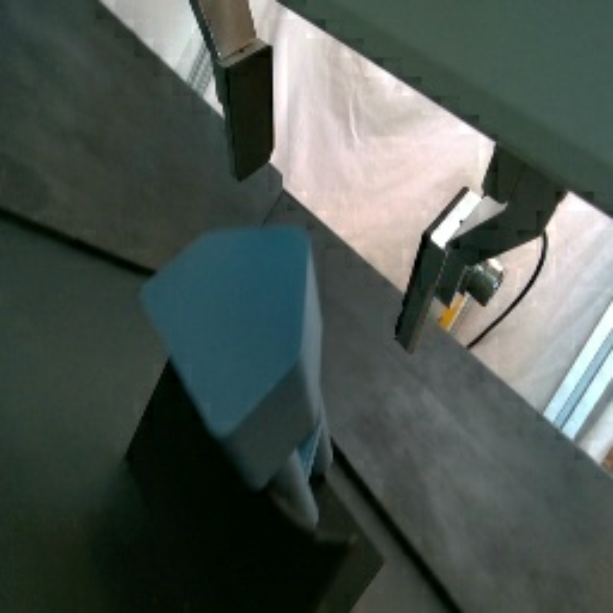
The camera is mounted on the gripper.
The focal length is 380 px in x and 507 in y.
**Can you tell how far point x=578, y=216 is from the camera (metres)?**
0.506 m

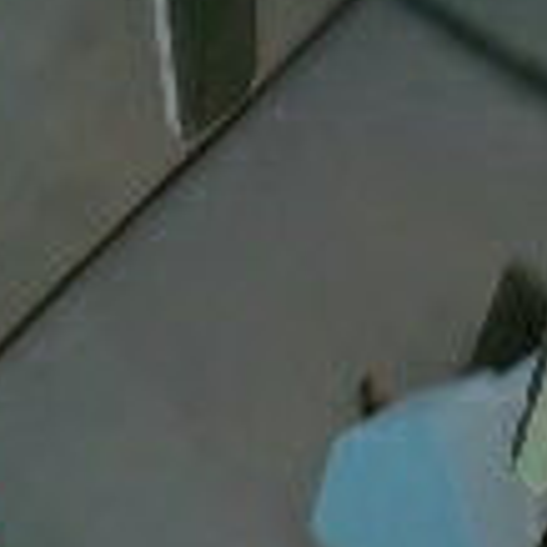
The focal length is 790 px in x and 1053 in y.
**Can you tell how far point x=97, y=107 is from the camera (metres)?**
0.480 m

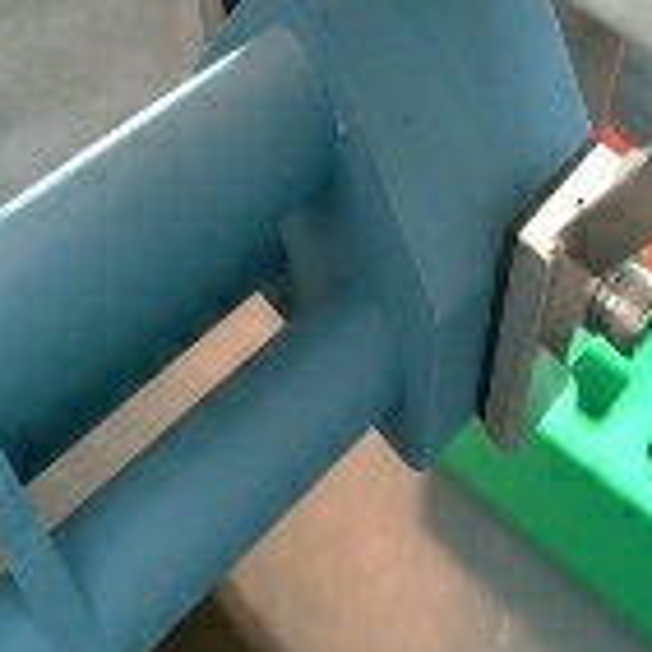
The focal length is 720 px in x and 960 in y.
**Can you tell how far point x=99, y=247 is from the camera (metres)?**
0.106 m

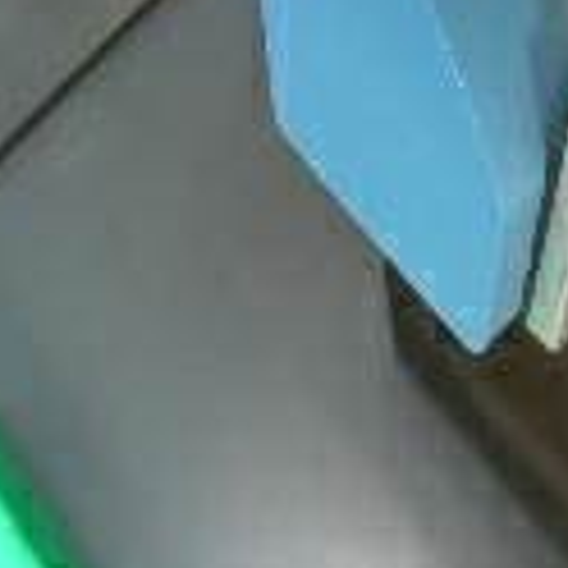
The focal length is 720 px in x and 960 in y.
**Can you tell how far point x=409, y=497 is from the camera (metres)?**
0.299 m

